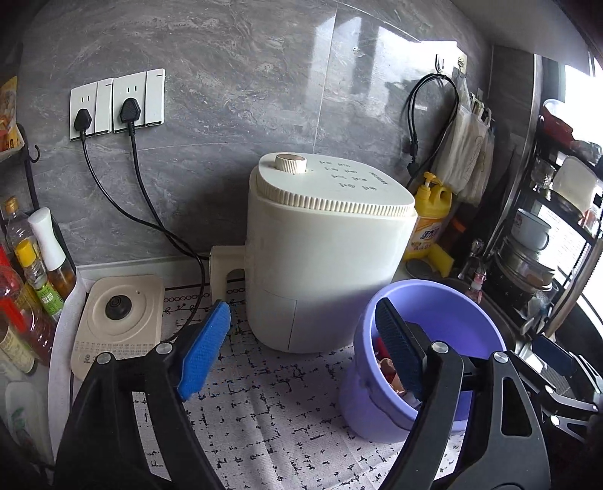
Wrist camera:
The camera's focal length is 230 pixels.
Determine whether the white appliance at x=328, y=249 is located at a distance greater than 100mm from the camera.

Yes.

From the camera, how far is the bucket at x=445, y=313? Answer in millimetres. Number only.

263

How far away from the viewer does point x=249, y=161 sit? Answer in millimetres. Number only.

368

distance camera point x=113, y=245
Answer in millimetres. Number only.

337

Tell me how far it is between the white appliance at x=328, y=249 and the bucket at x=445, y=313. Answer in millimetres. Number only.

199

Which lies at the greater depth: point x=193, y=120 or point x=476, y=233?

point x=476, y=233

